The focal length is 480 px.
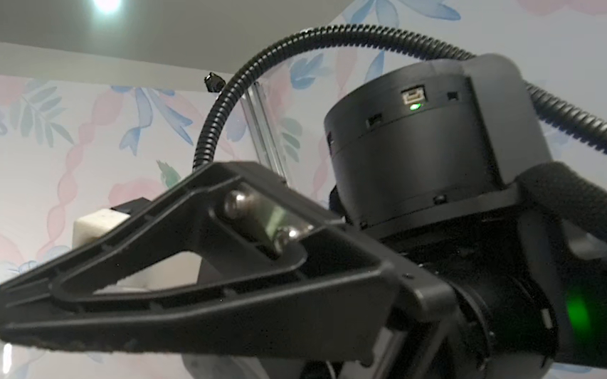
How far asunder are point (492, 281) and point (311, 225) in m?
0.11

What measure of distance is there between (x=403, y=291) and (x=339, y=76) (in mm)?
811

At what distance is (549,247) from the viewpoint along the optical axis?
210 millimetres

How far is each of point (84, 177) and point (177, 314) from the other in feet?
2.15

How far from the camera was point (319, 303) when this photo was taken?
0.303 ft

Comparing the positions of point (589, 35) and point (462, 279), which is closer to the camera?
point (462, 279)

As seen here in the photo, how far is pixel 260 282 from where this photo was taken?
9.6 cm

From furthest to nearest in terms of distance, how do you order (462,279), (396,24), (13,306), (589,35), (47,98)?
1. (396,24)
2. (589,35)
3. (47,98)
4. (462,279)
5. (13,306)

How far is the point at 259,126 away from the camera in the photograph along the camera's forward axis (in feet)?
3.23

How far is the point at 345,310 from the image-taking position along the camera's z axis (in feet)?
0.31

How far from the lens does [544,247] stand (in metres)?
0.21

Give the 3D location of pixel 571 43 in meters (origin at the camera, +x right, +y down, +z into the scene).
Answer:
(0.292, -0.147, 0.726)

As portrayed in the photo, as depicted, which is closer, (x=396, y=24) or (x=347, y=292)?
(x=347, y=292)

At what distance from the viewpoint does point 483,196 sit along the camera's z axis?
0.20 m

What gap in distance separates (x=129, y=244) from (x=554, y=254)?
0.542 feet

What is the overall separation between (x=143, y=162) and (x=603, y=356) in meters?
0.68

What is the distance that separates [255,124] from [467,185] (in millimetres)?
817

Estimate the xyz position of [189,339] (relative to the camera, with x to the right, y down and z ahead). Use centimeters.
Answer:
(-2.0, 2.5, 8.3)

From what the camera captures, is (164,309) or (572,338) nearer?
(164,309)

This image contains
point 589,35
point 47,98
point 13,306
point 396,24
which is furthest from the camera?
point 396,24

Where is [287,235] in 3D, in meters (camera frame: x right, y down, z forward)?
(-0.004, 0.010, 0.114)

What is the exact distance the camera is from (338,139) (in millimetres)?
216

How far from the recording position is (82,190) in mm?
655
